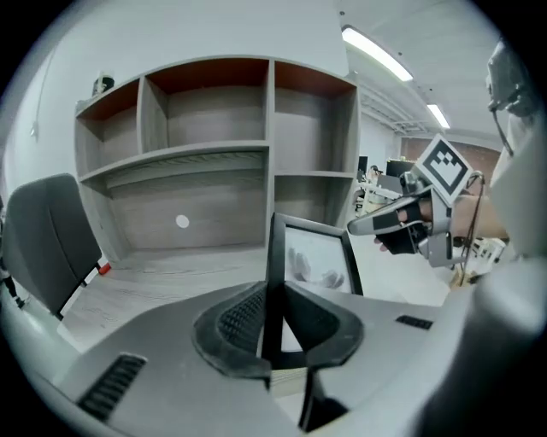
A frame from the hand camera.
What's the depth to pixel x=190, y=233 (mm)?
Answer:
around 431 millimeters
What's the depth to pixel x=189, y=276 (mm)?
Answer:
around 324 millimeters
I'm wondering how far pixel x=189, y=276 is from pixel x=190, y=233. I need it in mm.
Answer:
around 169 millimeters
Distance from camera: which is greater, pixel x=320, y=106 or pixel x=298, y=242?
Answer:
pixel x=320, y=106
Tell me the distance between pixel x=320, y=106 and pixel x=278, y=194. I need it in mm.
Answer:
around 351 millimeters
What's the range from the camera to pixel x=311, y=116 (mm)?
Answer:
around 358 millimeters
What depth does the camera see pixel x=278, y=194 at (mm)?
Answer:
around 446 millimeters
